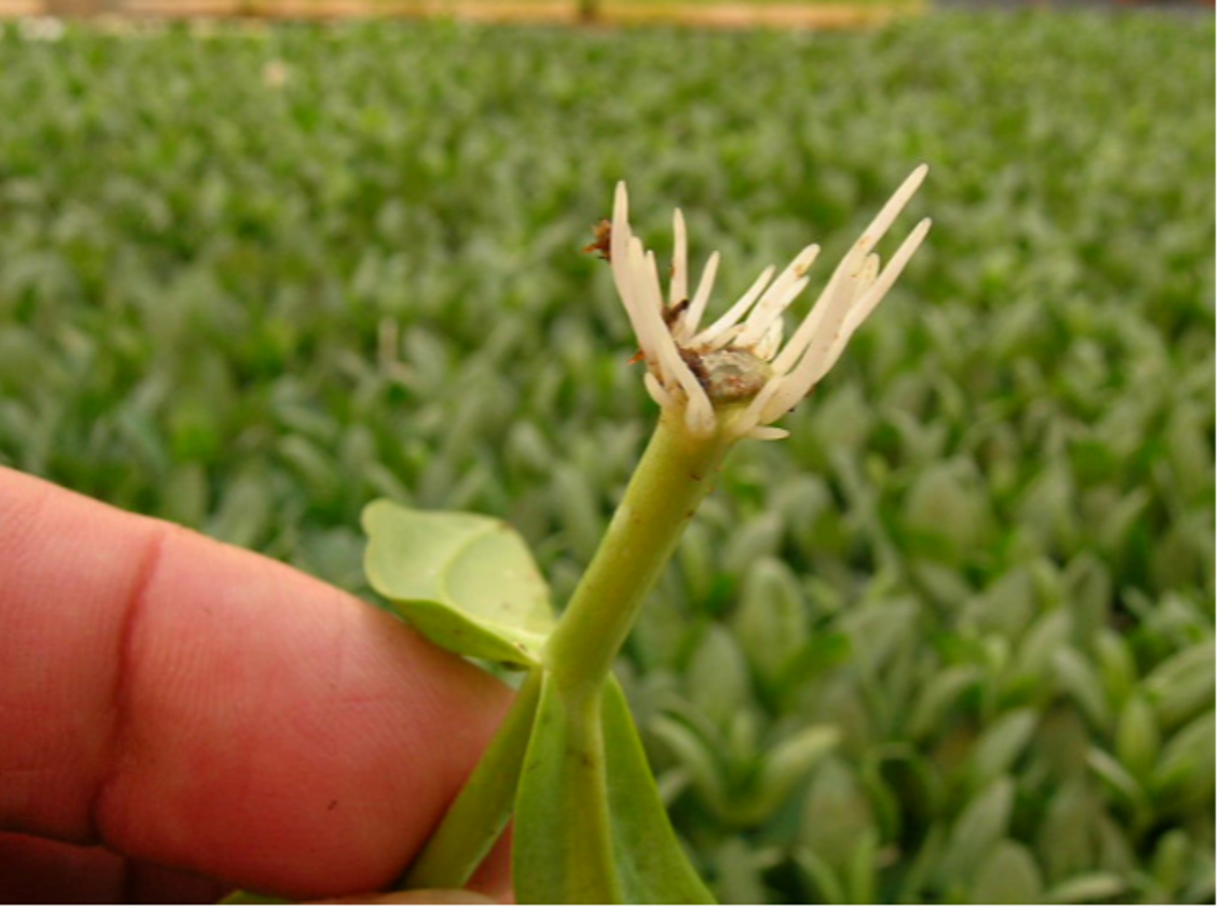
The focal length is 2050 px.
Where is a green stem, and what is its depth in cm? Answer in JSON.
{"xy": [632, 555], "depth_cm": 10.7}
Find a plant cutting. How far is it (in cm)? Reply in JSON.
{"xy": [577, 651], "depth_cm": 11.4}
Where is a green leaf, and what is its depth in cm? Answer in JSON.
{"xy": [644, 822], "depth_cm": 12.2}
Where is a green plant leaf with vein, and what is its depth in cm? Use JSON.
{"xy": [459, 581], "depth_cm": 13.6}
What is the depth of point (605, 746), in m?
0.120
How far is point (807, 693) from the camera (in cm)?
17.7
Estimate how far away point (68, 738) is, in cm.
13.6
